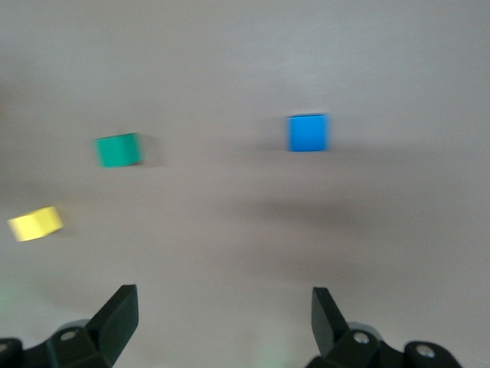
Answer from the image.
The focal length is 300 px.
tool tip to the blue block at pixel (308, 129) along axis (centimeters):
26.4
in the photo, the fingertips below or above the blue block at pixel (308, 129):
below
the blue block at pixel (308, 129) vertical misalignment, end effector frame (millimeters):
up 107
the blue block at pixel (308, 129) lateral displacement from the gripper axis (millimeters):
right 100
